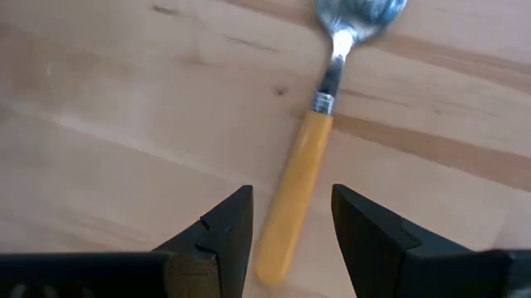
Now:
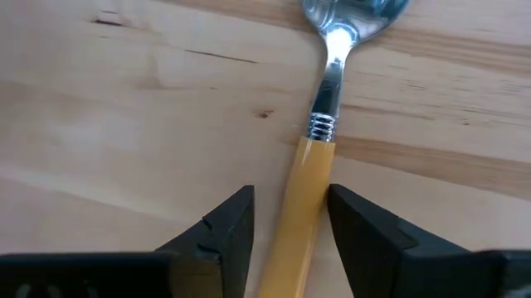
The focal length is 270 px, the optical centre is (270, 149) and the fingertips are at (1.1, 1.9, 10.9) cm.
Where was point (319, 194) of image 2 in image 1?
[317, 158]
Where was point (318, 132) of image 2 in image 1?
[321, 107]
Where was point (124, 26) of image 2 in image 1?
[176, 14]
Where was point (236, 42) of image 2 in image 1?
[263, 34]
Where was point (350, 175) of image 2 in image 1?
[343, 146]
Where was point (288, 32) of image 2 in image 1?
[304, 30]
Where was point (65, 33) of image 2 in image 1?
[130, 15]
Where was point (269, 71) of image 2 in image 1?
[287, 59]
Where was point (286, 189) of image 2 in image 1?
[291, 155]
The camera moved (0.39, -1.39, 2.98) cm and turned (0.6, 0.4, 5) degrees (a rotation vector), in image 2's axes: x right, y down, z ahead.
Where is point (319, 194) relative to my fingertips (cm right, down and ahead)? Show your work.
In image 1: (317, 158)
Lens distortion: small
Corrected for the turn = (317, 158) rotated by (-0.6, -0.4, -5) degrees = (316, 157)
Disparity in y = 157 - 194 = -37 px
Pixels from centre = 157 - 149 = 8 px
Depth = (focal length * move down - pixels from centre * move ahead) / disparity = (270 * (-1.39) - 8 * 2.98) / (-37) = (-375.3 - 23.84) / (-37) = -399.14 / (-37) = 10.8 cm
Right of the camera = (x - centre x) * depth / focal length = (319 - 270) * 10.8 / 270 = 2.0 cm
Down from the camera = (y - centre y) * depth / focal length = (194 - 149) * 10.8 / 270 = 1.8 cm
Offset = (right, down, depth) - fingertips = (2.0, 1.8, 10.8) - (1.1, 1.9, 10.9) = (0.9, -0.1, -0.1) cm
Between the fingers? yes
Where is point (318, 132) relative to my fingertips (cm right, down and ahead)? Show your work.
In image 1: (321, 107)
Lens distortion: small
Corrected for the turn = (321, 107) rotated by (-0.6, -0.4, -5) degrees = (315, 106)
Disparity in y = 106 - 132 = -26 px
Pixels from centre = 106 - 149 = -43 px
Depth = (focal length * move down - pixels from centre * move ahead) / disparity = (270 * (-1.39) - (-43) * 2.98) / (-26) = (-375.3 - (-128.14)) / (-26) = -247.16 / (-26) = 9.5 cm
Right of the camera = (x - centre x) * depth / focal length = (318 - 270) * 9.5 / 270 = 1.7 cm
Down from the camera = (y - centre y) * depth / focal length = (132 - 149) * 9.5 / 270 = -0.6 cm
Offset = (right, down, depth) - fingertips = (1.7, -0.6, 9.5) - (1.1, 1.9, 10.9) = (0.6, -2.5, -1.4) cm
Between the fingers? no
